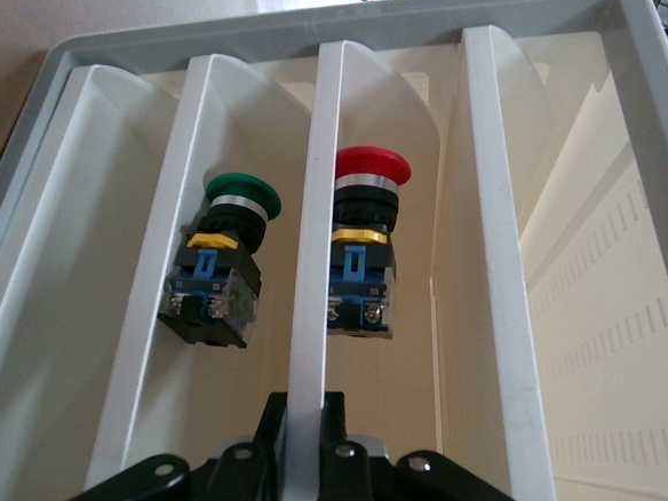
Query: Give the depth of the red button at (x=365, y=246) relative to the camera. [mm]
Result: ~177mm
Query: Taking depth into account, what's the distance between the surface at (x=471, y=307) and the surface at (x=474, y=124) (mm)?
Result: ~74mm
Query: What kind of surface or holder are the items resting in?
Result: They are resting in a pale plastic bin split into long compartments by upright dividers.
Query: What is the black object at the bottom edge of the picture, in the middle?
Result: A robot gripper
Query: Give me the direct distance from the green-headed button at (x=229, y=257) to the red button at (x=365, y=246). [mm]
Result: ~57mm
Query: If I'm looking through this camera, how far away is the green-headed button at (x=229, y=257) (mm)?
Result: ~185mm
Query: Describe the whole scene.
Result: A light-coloured plastic bin with a grey rim is divided into several long compartments. Two push-button switches, one with a green head and one with a red head, lie in separate neighbouring compartments, while the other compartments in view look empty. Black gripper fingers reach in from the bottom, on either side of the divider between the two switches.
